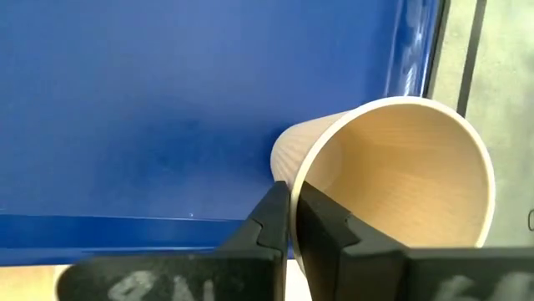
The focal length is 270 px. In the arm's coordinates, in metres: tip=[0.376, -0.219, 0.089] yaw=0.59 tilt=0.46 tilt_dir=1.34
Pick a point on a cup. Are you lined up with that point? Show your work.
Cup: pixel (392, 188)
Spot straight below the gripper: (239, 171)
Error right in the image ~ 0.060 m
Error up in the image ~ -0.002 m
Image right, in the arm's axes = (cos(yaw), sin(yaw)) = (cos(0.59), sin(0.59)) = (0.831, 0.556)
Image up, in the arm's axes = (-sin(yaw), cos(yaw)) = (-0.556, 0.831)
Move = error right * image right + error up * image up = 0.060 * (0.831, 0.556) + (-0.002) * (-0.556, 0.831) = (0.051, 0.032) m
Goal = tip + move = (0.376, -0.219) + (0.051, 0.032) = (0.427, -0.187) m
Distance to move = sqrt(0.051**2 + 0.032**2) = 0.060 m
Lined up (within 0.02 m)? 0.060 >= 0.02, so no
